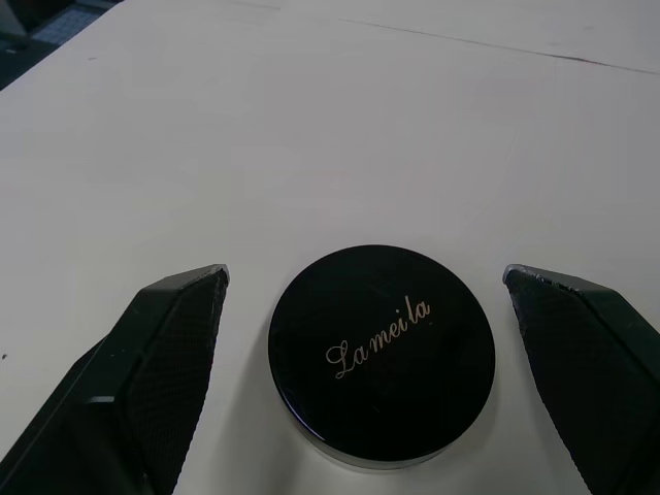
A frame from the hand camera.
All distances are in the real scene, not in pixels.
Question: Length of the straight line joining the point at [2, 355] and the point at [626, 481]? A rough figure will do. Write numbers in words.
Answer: sixteen centimetres

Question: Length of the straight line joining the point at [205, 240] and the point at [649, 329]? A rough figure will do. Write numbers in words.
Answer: thirteen centimetres

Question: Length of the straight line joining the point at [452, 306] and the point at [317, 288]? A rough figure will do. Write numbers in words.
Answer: three centimetres

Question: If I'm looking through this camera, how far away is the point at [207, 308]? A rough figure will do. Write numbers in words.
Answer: eight centimetres

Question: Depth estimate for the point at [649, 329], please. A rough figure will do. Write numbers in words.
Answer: six centimetres

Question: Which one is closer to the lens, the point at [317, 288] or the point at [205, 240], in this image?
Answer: the point at [317, 288]

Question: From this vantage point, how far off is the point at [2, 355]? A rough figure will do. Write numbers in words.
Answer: twelve centimetres

